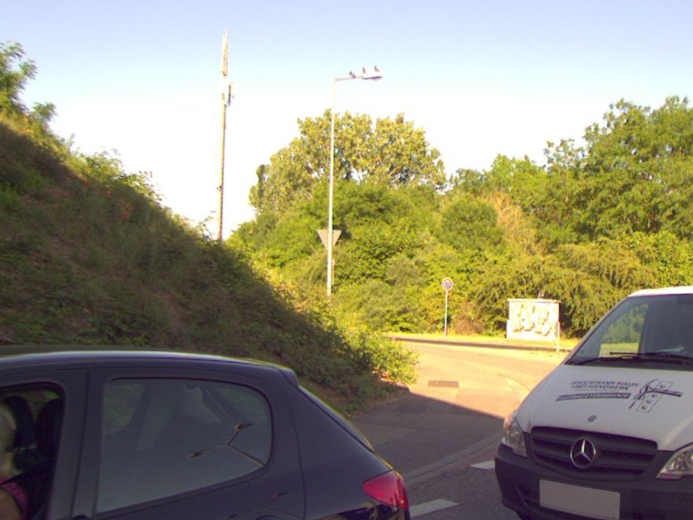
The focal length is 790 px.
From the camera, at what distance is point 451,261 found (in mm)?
46449

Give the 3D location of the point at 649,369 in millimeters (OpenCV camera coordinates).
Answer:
(2050, 709, 5147)

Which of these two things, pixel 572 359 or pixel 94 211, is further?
pixel 94 211

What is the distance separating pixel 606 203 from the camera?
53020mm

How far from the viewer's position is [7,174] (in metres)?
12.5

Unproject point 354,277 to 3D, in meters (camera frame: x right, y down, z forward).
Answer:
(0.60, 1.10, 49.29)

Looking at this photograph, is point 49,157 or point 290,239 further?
point 290,239

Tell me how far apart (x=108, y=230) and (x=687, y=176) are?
41.7 metres

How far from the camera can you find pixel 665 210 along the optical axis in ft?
152

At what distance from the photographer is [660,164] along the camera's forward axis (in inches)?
1920

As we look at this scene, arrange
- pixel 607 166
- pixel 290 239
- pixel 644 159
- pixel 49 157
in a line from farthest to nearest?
pixel 290 239, pixel 607 166, pixel 644 159, pixel 49 157

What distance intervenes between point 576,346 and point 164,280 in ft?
24.3

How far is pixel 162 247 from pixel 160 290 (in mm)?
868

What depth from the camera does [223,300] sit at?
11.5m

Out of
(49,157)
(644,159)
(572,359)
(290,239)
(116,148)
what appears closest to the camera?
(572,359)

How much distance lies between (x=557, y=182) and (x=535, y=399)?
53230 mm

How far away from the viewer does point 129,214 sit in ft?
44.7

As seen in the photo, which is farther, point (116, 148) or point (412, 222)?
point (412, 222)

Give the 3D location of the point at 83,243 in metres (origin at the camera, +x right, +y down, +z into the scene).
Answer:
(-3.81, -0.21, 11.87)

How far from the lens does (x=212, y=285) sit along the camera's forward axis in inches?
495

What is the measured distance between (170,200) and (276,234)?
200ft

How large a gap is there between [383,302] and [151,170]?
30333 mm

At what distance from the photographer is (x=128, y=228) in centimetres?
1276
